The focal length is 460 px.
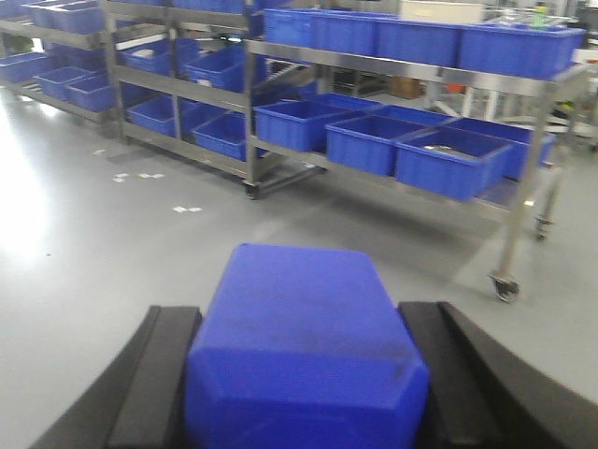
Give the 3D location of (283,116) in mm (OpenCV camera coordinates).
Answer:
(-70, -443, 2222)

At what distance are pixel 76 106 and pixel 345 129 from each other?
244.4 centimetres

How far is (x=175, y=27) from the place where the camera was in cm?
271.1

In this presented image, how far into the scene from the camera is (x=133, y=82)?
3085 mm

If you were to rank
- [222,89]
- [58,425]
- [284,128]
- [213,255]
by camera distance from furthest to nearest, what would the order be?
[222,89] → [284,128] → [213,255] → [58,425]

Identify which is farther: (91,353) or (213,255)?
(213,255)

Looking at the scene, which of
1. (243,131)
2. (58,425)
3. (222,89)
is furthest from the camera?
(243,131)

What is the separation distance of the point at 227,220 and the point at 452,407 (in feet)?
7.764

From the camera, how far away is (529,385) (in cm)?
7.8

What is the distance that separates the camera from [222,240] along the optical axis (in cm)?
222.0

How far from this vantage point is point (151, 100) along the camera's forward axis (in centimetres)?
331.8

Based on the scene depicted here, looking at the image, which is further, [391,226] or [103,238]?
[391,226]

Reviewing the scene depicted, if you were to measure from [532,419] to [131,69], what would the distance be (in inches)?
131.03

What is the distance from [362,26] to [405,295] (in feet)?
3.609

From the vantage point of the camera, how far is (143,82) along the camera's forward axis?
118.67 inches

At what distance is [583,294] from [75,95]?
3.421 m

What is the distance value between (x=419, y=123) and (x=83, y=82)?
2.658m

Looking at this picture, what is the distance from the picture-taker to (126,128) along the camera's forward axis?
10.877 ft

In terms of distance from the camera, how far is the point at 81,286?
187.1cm

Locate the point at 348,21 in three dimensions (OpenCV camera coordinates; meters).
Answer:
(0.210, -0.777, 1.924)

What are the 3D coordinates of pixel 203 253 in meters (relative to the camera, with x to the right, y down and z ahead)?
(-0.435, 0.203, 2.122)

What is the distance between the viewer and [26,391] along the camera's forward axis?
140.3cm

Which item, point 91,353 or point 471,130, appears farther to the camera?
point 471,130
